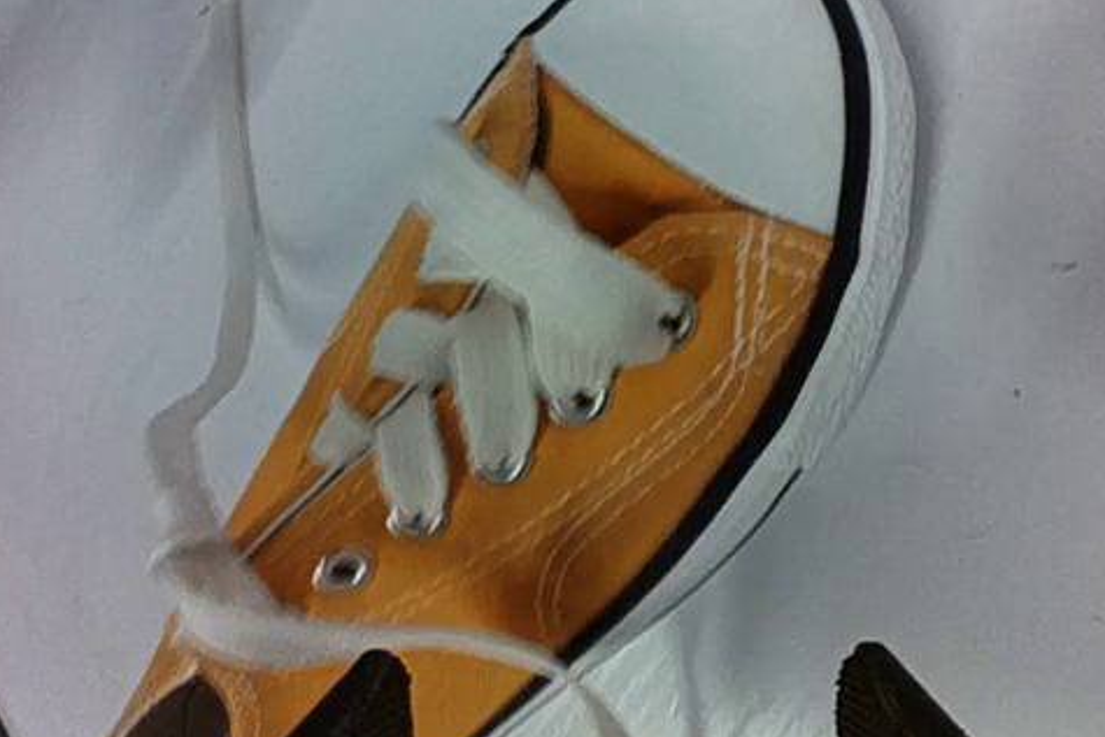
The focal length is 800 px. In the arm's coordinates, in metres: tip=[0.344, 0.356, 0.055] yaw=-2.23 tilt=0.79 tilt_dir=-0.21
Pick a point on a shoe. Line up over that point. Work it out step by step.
Shoe: pixel (612, 326)
Going straight down, the gripper lands at: (752, 611)
Offset right in the image ≈ -0.005 m
Offset up in the image ≈ 0.048 m
Image right, in the arm's axes = (cos(yaw), sin(yaw)) = (cos(-2.23), sin(-2.23)) = (-0.612, -0.790)
Image up, in the arm's axes = (-sin(yaw), cos(yaw)) = (0.790, -0.612)
Move = offset right · image right + offset up · image up = -0.005 · (-0.612, -0.790) + 0.048 · (0.790, -0.612) = (0.041, -0.025) m
Goal = tip + move = (0.344, 0.356) + (0.041, -0.025) = (0.385, 0.331) m
Length of the move = √(0.041² + (-0.025)²) = 0.048 m
Lined up before moving (within 0.02 m)? 0.048 ≥ 0.02, so no
